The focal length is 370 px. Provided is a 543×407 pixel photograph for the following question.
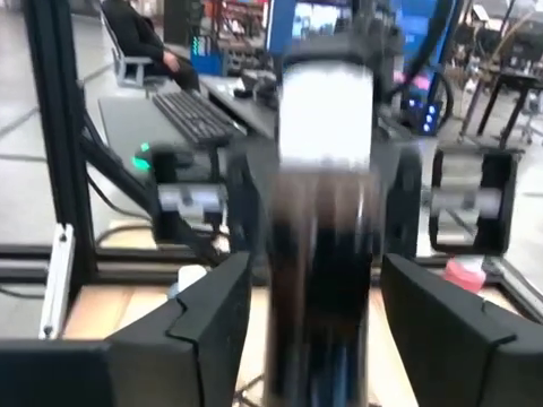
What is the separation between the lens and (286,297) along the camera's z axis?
9.9 centimetres

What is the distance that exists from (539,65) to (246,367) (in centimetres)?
510.3

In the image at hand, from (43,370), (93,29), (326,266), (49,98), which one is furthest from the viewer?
(93,29)

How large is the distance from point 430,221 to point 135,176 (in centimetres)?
40.8

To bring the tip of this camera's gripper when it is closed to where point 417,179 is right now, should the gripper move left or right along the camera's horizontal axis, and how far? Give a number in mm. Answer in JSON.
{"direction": "right", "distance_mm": 52}

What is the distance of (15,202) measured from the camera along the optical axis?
7.087 ft

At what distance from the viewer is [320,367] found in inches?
3.71

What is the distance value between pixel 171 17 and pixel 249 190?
189.19 inches

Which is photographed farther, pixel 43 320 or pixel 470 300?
pixel 43 320

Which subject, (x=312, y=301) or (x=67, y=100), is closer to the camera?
(x=312, y=301)

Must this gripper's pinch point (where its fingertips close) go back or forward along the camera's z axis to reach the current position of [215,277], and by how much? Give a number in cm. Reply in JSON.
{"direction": "back", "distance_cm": 2.2}

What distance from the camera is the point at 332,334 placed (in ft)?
0.312

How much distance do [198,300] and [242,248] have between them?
0.326 ft

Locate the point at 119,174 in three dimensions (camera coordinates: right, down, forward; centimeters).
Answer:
(-19.5, -3.7, 47.8)

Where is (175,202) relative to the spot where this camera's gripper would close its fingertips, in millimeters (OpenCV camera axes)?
(-64, -19, 88)

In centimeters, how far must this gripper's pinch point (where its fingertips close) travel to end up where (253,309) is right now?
47.1

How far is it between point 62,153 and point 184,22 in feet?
14.513

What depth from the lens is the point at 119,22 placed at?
9.865 ft

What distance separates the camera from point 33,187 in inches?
91.89

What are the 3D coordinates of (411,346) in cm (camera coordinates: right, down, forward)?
(3.3, 3.4, 8.6)

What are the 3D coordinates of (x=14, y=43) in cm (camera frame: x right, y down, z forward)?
(-361.9, -225.4, 526.0)

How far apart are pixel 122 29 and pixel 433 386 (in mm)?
3523

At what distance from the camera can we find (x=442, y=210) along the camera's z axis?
0.587ft

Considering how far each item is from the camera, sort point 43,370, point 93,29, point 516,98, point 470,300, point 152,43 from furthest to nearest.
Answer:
point 93,29 > point 516,98 > point 152,43 > point 470,300 > point 43,370

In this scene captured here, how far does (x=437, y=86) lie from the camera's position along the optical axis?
75.8cm

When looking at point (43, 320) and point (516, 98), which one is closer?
point (43, 320)

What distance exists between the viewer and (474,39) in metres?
4.365
